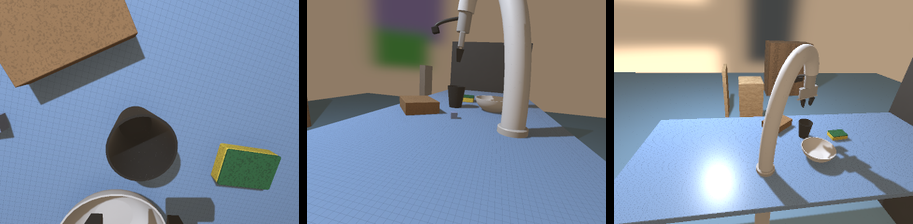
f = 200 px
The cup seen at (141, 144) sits 32.4 centimetres from the camera.
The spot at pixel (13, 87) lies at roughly 29.5 centimetres from the camera.
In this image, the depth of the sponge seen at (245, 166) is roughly 35.5 centimetres.
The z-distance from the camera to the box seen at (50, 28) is 24.1 centimetres.
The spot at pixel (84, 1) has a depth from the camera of 24.0 centimetres.
